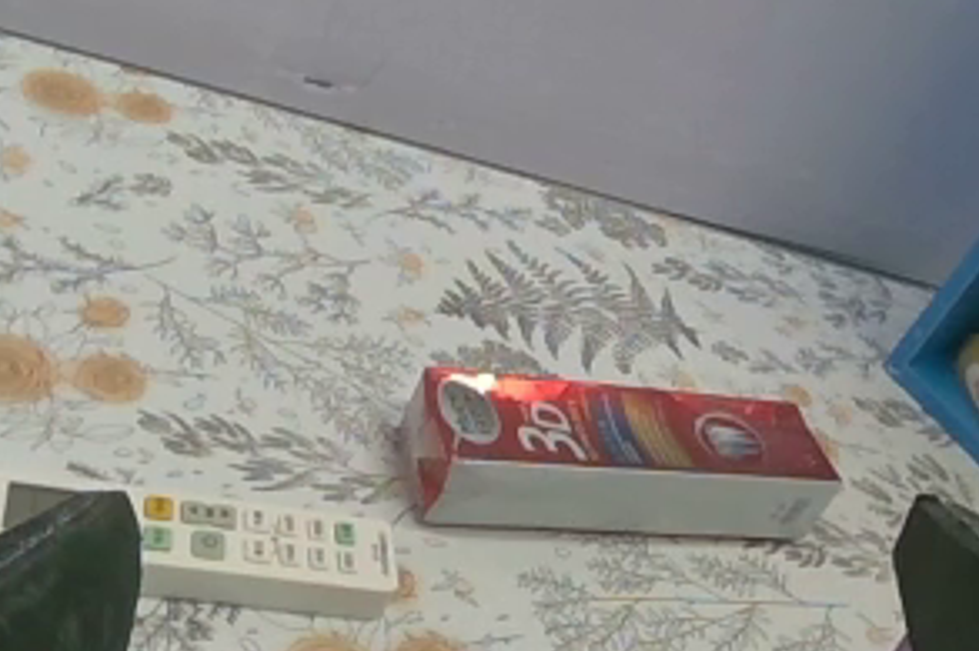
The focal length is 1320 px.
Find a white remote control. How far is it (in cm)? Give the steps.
Position in the image: (235, 552)
Edge pixels: (180, 597), (193, 498)
Apparent span = sqrt((193 - 180)^2 + (597 - 498)^2) = 100 px
True span ≈ 3.6 cm
Depth = focal length * true span / apparent span = 1320 * 3.6 / 100 = 47.5 cm
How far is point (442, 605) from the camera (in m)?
0.516
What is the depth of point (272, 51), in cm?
73.3
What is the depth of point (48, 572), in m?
0.124
